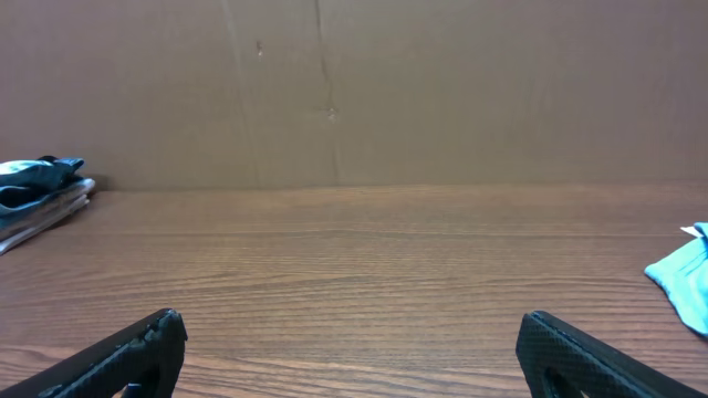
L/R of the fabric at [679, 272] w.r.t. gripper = right
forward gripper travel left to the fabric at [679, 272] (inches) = 9
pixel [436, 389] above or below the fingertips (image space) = below
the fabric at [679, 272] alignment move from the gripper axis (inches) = right 13, down 6
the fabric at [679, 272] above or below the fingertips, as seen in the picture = above
